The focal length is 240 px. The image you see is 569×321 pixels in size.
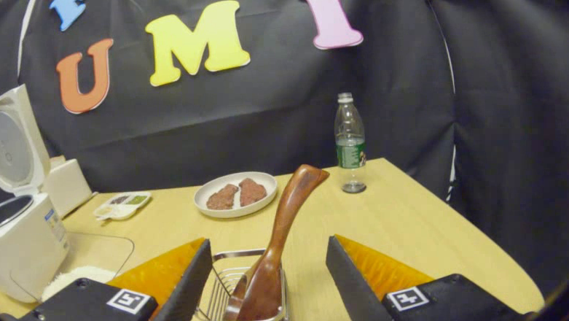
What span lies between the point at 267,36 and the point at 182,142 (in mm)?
480

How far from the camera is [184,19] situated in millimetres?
610

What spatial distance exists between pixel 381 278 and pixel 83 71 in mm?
1034

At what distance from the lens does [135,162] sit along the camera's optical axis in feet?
2.36

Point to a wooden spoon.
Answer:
(283,233)

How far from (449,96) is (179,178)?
1.04 meters

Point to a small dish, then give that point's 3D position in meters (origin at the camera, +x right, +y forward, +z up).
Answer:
(122, 204), at (-0.454, 0.534, -0.148)

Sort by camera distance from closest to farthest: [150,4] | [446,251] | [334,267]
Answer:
[334,267]
[446,251]
[150,4]

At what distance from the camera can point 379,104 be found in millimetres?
711

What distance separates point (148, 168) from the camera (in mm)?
734

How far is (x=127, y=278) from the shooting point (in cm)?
8.0

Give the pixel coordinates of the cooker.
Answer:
[15, 241]

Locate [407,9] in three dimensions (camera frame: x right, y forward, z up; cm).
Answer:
(46.6, 58.8, 60.4)

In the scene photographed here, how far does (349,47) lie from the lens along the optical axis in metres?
0.65

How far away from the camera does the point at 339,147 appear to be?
1.574 ft

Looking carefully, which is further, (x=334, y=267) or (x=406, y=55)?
(x=406, y=55)

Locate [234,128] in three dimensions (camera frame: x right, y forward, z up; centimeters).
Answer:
(-15.4, 71.4, 11.2)

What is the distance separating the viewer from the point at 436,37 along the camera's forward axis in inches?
24.09

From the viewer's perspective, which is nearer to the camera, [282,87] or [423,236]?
[423,236]

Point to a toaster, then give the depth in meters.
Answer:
(67,187), 0.510 meters

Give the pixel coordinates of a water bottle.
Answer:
(349, 143)

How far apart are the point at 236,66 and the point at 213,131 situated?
0.820ft
